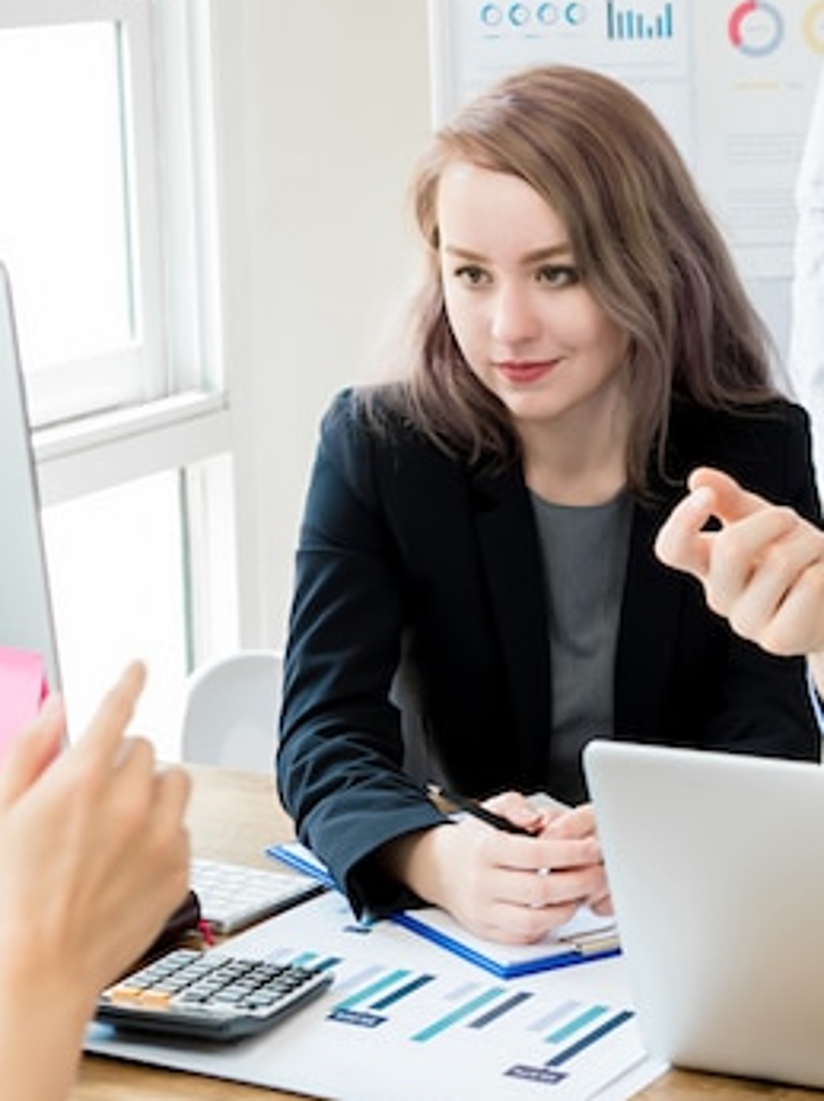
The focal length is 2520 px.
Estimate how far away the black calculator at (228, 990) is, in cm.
153.5
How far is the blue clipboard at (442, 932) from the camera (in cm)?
165.2
